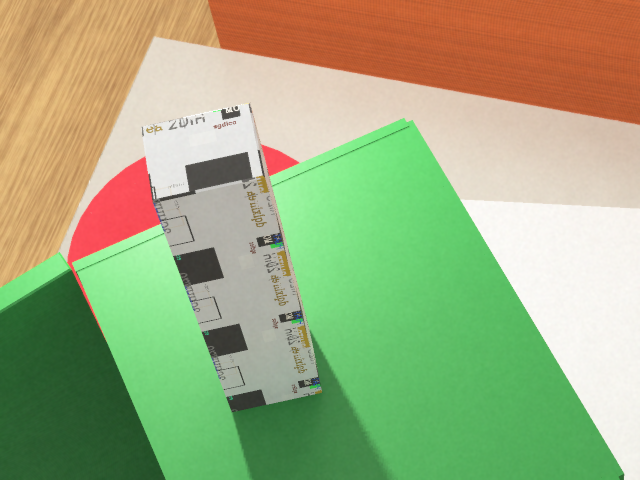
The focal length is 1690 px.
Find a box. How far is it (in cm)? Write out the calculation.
Pixel: (232, 253)
Edges: (179, 273), (286, 245)
Size in the image = sqrt((286 - 179)^2 + (273 - 245)^2) = 111 px
Physical size ≈ 4.8 cm
Depth = focal length * physical size / size in the image = 1690 * 4.8 / 111 = 73.1 cm
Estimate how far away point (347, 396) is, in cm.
84.3
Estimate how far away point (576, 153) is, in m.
1.280
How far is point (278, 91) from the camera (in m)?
1.344
